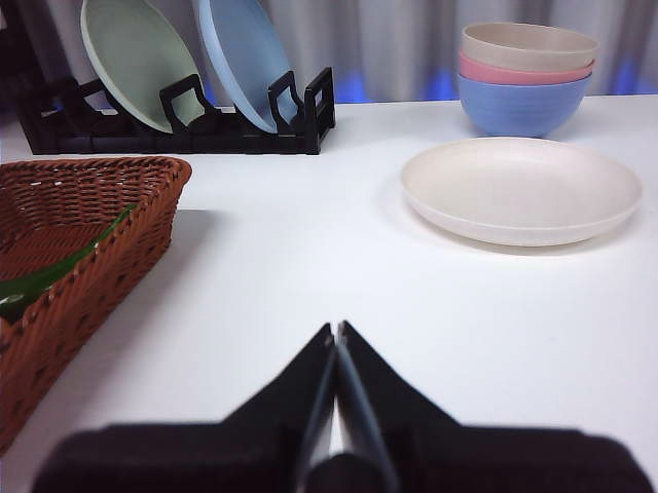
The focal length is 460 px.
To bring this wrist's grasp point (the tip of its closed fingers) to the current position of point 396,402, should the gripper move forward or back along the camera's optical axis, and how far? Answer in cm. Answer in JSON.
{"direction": "back", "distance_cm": 3.7}

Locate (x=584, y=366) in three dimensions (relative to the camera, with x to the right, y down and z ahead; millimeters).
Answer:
(140, 69, 265)

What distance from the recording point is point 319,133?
0.610 meters

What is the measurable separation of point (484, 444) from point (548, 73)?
51.6 centimetres

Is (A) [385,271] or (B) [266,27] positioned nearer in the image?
(A) [385,271]

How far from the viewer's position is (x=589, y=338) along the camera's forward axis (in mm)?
282

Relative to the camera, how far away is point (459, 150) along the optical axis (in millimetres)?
496

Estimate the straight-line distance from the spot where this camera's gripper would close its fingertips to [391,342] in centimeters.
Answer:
17.5

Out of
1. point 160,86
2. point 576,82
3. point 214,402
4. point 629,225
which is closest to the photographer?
point 214,402

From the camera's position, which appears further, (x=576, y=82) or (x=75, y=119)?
(x=75, y=119)

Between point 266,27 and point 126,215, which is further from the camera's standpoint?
point 266,27

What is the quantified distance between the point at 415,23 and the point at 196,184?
1.367ft

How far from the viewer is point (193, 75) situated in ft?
2.116

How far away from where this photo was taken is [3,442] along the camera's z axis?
0.776 feet

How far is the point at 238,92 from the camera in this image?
51.7 cm

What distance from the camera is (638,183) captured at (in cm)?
38.6

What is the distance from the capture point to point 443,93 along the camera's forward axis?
747 millimetres

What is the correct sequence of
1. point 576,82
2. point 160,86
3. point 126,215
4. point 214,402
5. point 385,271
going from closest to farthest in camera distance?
point 214,402 → point 126,215 → point 385,271 → point 576,82 → point 160,86

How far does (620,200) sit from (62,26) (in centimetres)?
83.2

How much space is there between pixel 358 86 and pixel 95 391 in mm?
618

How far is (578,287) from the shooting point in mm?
324

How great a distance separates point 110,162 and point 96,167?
0.047ft

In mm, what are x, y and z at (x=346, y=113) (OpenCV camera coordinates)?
(15, -205, 720)

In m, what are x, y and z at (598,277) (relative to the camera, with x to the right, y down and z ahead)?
(0.186, 0.023, 0.331)

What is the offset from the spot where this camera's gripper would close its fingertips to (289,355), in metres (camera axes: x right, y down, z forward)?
(-0.031, 0.040, 0.166)

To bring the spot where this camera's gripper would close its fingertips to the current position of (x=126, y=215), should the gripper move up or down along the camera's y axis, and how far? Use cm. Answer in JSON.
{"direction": "up", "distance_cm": 5.0}

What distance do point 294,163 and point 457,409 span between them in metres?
0.385
